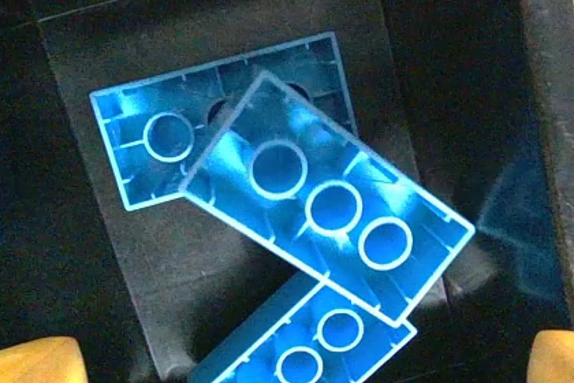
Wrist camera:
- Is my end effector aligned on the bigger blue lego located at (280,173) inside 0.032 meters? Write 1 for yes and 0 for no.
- 1
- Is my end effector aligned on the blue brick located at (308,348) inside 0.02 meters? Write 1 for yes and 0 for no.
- 0
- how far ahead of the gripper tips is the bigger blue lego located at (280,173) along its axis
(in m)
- 0.042 meters.
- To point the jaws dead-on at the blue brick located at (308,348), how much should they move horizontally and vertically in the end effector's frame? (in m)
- Right by 0.001 meters, down by 0.037 meters.
